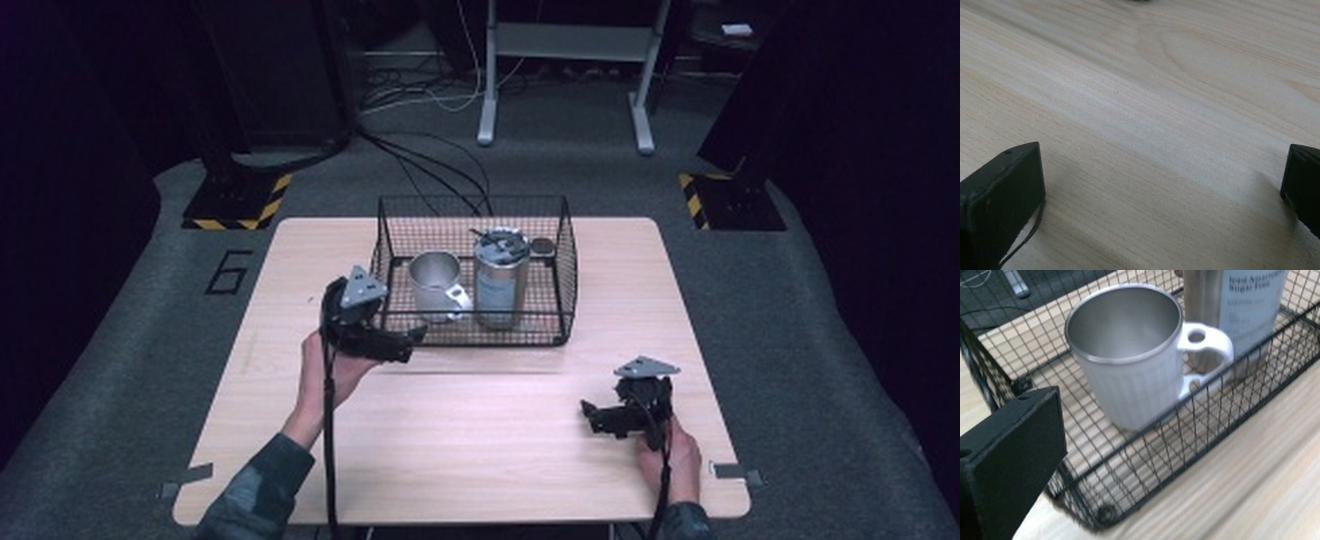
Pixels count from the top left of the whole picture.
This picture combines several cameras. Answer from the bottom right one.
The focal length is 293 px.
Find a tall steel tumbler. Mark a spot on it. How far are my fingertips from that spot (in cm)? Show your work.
Where the fingertips would meet: at (1206, 399), depth: about 11.2 cm
Tall steel tumbler: at (1247, 281), depth: about 20.9 cm
Ahead = object depth - fingertip depth = 20.9 - 11.2 = 9.7 cm
Right of the fingertips: about 3.9 cm
Down from the fingertips: about -7.8 cm
Straight-line distance = sqrt(ahead^2 + right^2 + down^2) = sqrt(9.7^2 + 3.9^2 + (-7.8)^2) = 13.0 cm
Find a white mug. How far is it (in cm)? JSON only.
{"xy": [1134, 365], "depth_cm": 18.8}
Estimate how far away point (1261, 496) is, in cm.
23.4
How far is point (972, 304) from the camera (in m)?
1.468
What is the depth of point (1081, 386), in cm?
31.8
